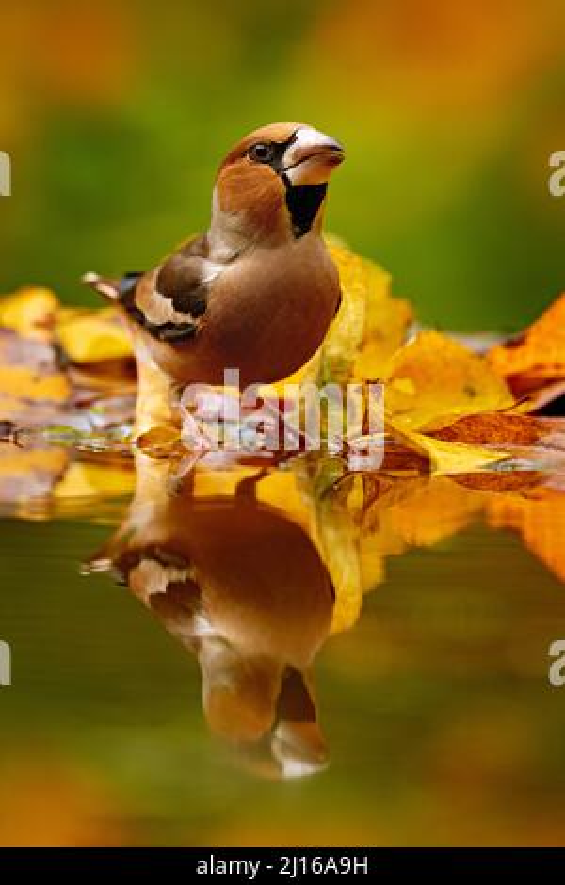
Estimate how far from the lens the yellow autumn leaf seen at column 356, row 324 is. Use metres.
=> 0.789 meters
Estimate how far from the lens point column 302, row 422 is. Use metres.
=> 0.772 meters
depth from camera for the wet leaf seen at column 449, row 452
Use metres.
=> 0.709 meters
